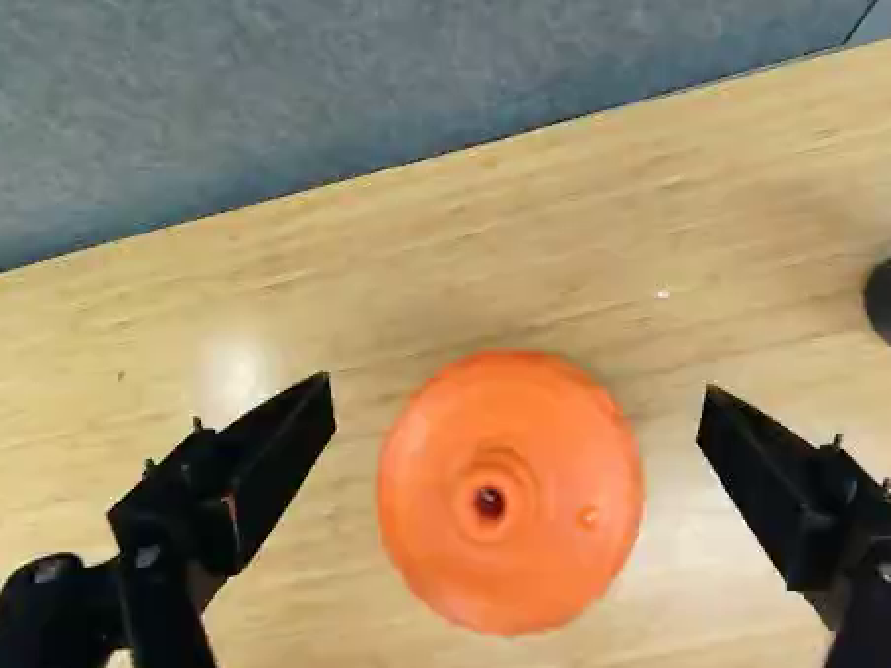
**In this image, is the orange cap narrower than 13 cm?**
yep

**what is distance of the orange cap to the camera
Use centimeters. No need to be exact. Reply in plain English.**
Close to 11 cm.

